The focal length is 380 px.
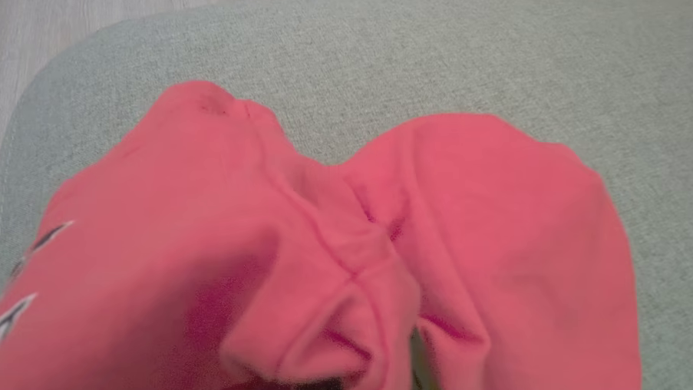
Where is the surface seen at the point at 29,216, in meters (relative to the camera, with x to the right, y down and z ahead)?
(-0.159, 0.011, 0.198)

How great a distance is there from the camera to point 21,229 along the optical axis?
7.68 inches

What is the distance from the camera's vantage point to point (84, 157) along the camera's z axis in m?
0.21

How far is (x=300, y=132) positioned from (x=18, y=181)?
15.3cm

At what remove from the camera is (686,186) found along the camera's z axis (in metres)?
0.19

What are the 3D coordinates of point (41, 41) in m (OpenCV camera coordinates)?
(-0.588, -0.294, 0.775)

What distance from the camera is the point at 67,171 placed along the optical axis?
0.21m

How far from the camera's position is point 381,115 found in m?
0.22

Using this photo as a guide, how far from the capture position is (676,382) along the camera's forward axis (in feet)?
0.47

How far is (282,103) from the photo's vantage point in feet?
0.74

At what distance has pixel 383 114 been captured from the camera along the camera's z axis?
0.22 m

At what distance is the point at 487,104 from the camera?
23.7cm

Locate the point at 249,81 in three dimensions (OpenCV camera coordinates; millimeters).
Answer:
(-56, -65, 232)
